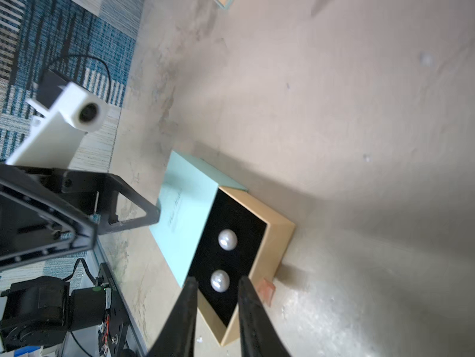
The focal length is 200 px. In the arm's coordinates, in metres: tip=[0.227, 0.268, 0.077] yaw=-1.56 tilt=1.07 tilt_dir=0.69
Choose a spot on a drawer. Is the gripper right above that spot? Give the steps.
Drawer: at (275, 244)
Where the gripper would land: (292, 276)
Offset right in the picture ≈ 0.001 m
Offset up in the picture ≈ 0.020 m
Picture right, in the arm's axes = (cos(yaw), sin(yaw)) = (cos(-1.56), sin(-1.56)) = (0.011, -1.000)
Picture up, in the arm's axes = (-sin(yaw), cos(yaw)) = (1.000, 0.011)
Move = offset right × picture right + offset up × picture up = 0.001 × (0.011, -1.000) + 0.020 × (1.000, 0.011) = (0.020, -0.001) m
New position = tip + move = (0.227, 0.268) + (0.020, -0.001) = (0.247, 0.267) m
Distance to move = √(0.020² + (-0.001)²) = 0.02002 m
Lined up (within 0.02 m)? 0.02002 ≥ 0.02, so no
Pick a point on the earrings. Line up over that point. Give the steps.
Earrings: at (227, 239)
Where the gripper would land: (292, 276)
Offset right in the picture ≈ -0.030 m
Offset up in the picture ≈ 0.022 m
Picture right, in the arm's axes = (cos(yaw), sin(yaw)) = (cos(-1.56), sin(-1.56)) = (0.011, -1.000)
Picture up, in the arm's axes = (-sin(yaw), cos(yaw)) = (1.000, 0.011)
Move = offset right × picture right + offset up × picture up = -0.030 × (0.011, -1.000) + 0.022 × (1.000, 0.011) = (0.022, 0.030) m
New position = tip + move = (0.227, 0.268) + (0.022, 0.030) = (0.249, 0.298) m
Distance to move = √(0.022² + 0.030²) = 0.037 m
Already lined up (within 0.02 m)? 0.037 ≥ 0.02, so no
